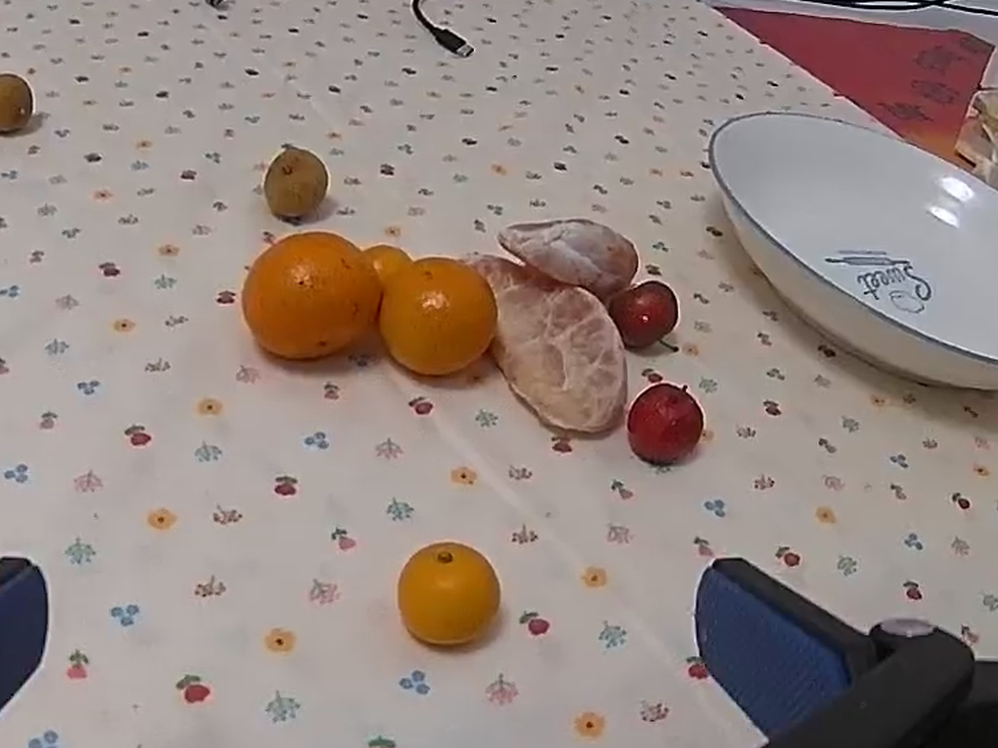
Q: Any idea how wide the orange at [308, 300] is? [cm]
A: 4.2 cm.
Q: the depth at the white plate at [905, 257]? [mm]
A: 441 mm.
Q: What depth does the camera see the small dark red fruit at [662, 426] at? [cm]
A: 30.3 cm.
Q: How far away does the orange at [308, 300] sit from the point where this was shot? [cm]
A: 30.7 cm.
